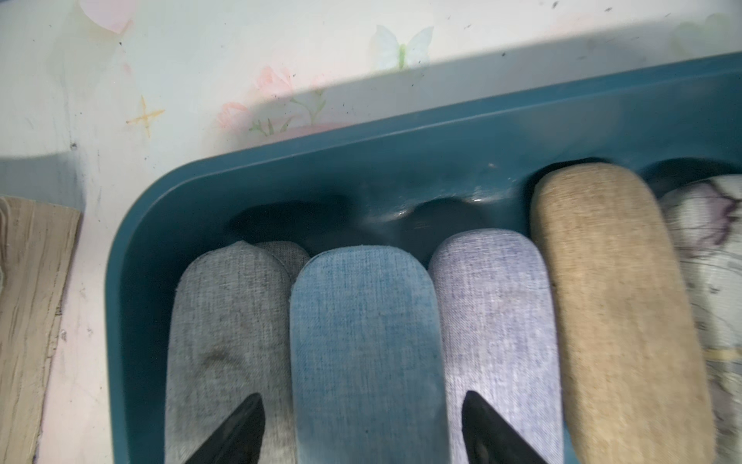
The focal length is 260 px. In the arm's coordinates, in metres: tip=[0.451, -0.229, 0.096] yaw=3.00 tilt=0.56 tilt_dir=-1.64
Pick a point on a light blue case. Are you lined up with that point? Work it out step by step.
Light blue case: at (361, 321)
Going straight down, the gripper lands at: (363, 394)
Gap right in the picture ≈ -0.001 m
Gap up in the picture ≈ 0.025 m
Picture right, in the arm's axes = (cos(yaw), sin(yaw)) = (cos(3.00), sin(3.00)) = (-0.990, 0.141)
Picture up, in the arm's axes = (-sin(yaw), cos(yaw)) = (-0.141, -0.990)
Move = gap right × picture right + gap up × picture up = -0.001 × (-0.990, 0.141) + 0.025 × (-0.141, -0.990) = (-0.003, -0.025) m
New position = tip + move = (0.451, -0.229) + (-0.003, -0.025) = (0.448, -0.254) m
Length of the move = √((-0.003)² + (-0.025)²) = 0.025 m
Lined up (within 0.02 m)? 0.025 ≥ 0.02, so no
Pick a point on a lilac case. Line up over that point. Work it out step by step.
Lilac case: at (494, 313)
Going straight down, the gripper lands at: (363, 394)
Gap right in the picture ≈ 0.061 m
Gap up in the picture ≈ 0.023 m
Picture right, in the arm's axes = (cos(yaw), sin(yaw)) = (cos(3.00), sin(3.00)) = (-0.990, 0.141)
Picture up, in the arm's axes = (-sin(yaw), cos(yaw)) = (-0.141, -0.990)
Move = gap right × picture right + gap up × picture up = 0.061 × (-0.990, 0.141) + 0.023 × (-0.141, -0.990) = (-0.064, -0.014) m
New position = tip + move = (0.451, -0.229) + (-0.064, -0.014) = (0.387, -0.243) m
Length of the move = √((-0.064)² + (-0.014)²) = 0.066 m
Already lined up (within 0.02 m)? 0.066 ≥ 0.02, so no
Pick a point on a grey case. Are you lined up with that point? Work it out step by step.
Grey case: at (229, 321)
Going straight down, the gripper lands at: (363, 394)
Gap right in the picture ≈ -0.057 m
Gap up in the picture ≈ 0.022 m
Picture right, in the arm's axes = (cos(yaw), sin(yaw)) = (cos(3.00), sin(3.00)) = (-0.990, 0.141)
Picture up, in the arm's axes = (-sin(yaw), cos(yaw)) = (-0.141, -0.990)
Move = gap right × picture right + gap up × picture up = -0.057 × (-0.990, 0.141) + 0.022 × (-0.141, -0.990) = (0.053, -0.030) m
New position = tip + move = (0.451, -0.229) + (0.053, -0.030) = (0.504, -0.259) m
Length of the move = √(0.053² + (-0.030)²) = 0.061 m
Lined up (within 0.02 m)? 0.061 ≥ 0.02, so no
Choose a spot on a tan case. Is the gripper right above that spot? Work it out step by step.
Tan case: at (610, 301)
Going straight down, the gripper lands at: (363, 394)
Gap right in the picture ≈ 0.119 m
Gap up in the picture ≈ 0.028 m
Picture right, in the arm's axes = (cos(yaw), sin(yaw)) = (cos(3.00), sin(3.00)) = (-0.990, 0.141)
Picture up, in the arm's axes = (-sin(yaw), cos(yaw)) = (-0.141, -0.990)
Move = gap right × picture right + gap up × picture up = 0.119 × (-0.990, 0.141) + 0.028 × (-0.141, -0.990) = (-0.122, -0.011) m
New position = tip + move = (0.451, -0.229) + (-0.122, -0.011) = (0.329, -0.240) m
Length of the move = √((-0.122)² + (-0.011)²) = 0.122 m
Lined up (within 0.02 m)? 0.122 ≥ 0.02, so no
